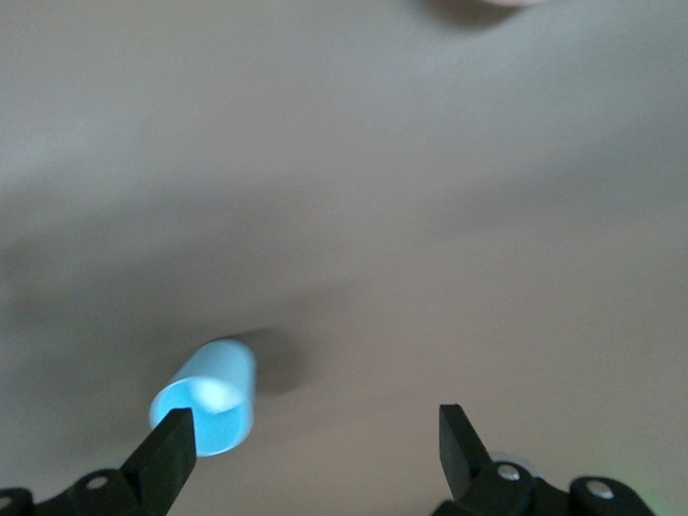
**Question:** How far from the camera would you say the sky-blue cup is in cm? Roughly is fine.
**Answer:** 38 cm

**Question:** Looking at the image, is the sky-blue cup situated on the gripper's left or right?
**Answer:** left

